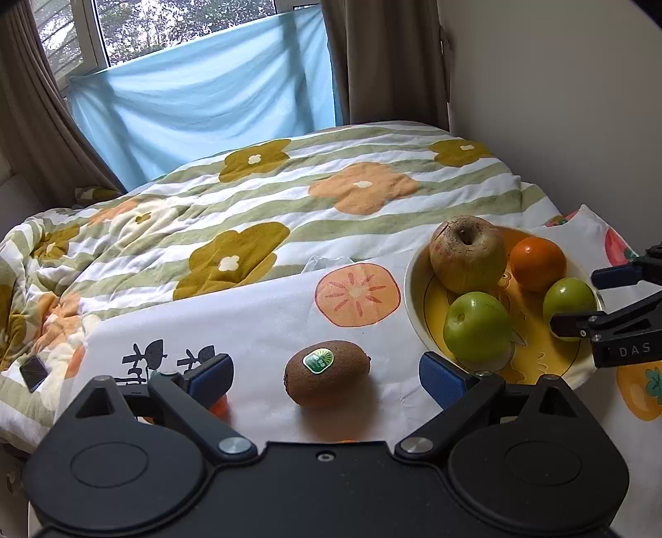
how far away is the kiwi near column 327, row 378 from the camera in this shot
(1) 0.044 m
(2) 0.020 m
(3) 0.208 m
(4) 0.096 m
3

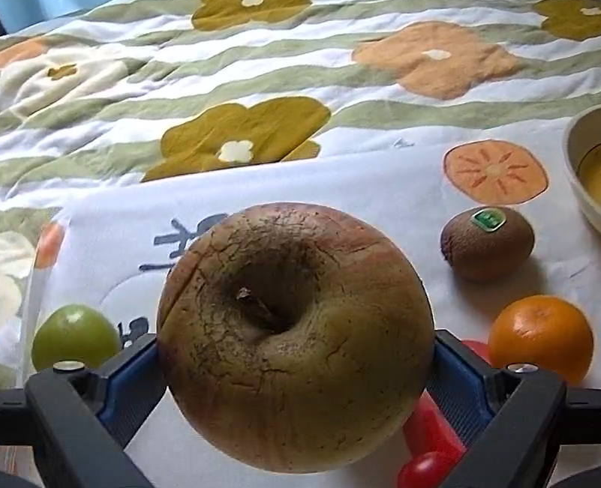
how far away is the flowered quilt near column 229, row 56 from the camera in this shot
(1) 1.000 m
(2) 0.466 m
1

